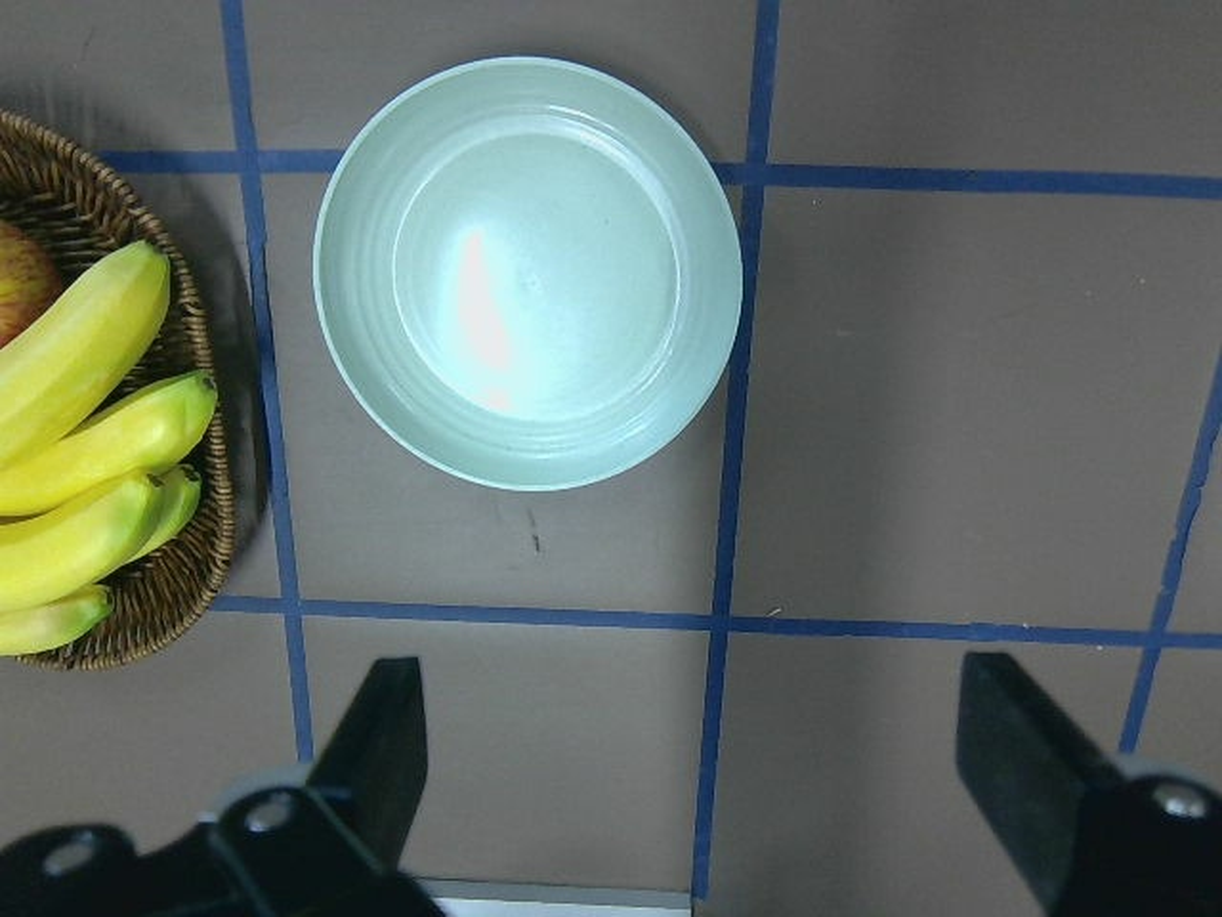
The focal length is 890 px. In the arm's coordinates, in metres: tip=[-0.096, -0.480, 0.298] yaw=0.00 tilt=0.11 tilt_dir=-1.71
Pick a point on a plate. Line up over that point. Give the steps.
Plate: pixel (527, 262)
Spot straight below the gripper: (670, 356)
Gap right in the image ≈ -0.067 m
Gap up in the image ≈ 0.045 m
Image right, in the arm's axes = (cos(yaw), sin(yaw)) = (cos(0.00), sin(0.00)) = (1.000, 0.000)
Image up, in the arm's axes = (-sin(yaw), cos(yaw)) = (0.000, 1.000)
Move = gap right × image right + gap up × image up = -0.067 × (1.000, 0.000) + 0.045 × (0.000, 1.000) = (-0.067, 0.045) m
Goal = tip + move = (-0.096, -0.480) + (-0.067, 0.045) = (-0.163, -0.435) m
Length of the move = √((-0.067)² + 0.045²) = 0.081 m
Lined up to begin with (within 0.02 m)? 0.081 ≥ 0.02, so no
